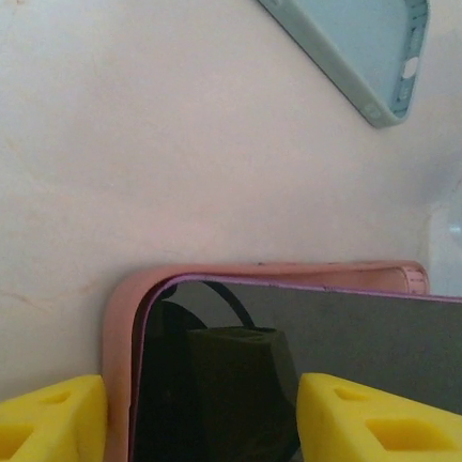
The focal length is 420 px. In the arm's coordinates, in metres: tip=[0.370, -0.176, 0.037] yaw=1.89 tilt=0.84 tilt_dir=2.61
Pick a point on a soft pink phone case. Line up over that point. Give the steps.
Soft pink phone case: at (381, 276)
Where the gripper would land: (188, 390)
Offset right in the picture ≈ 0.110 m
Offset up in the picture ≈ 0.024 m
Picture right, in the arm's axes = (cos(yaw), sin(yaw)) = (cos(1.89), sin(1.89)) = (-0.314, 0.949)
Picture up, in the arm's axes = (-sin(yaw), cos(yaw)) = (-0.949, -0.314)
Move = offset right × picture right + offset up × picture up = 0.110 × (-0.314, 0.949) + 0.024 × (-0.949, -0.314) = (-0.057, 0.097) m
Target = tip + move = (0.370, -0.176) + (-0.057, 0.097) = (0.313, -0.079) m
Distance to move = √((-0.057)² + 0.097²) = 0.113 m
Lined up to begin with (within 0.02 m)? 0.113 ≥ 0.02, so no
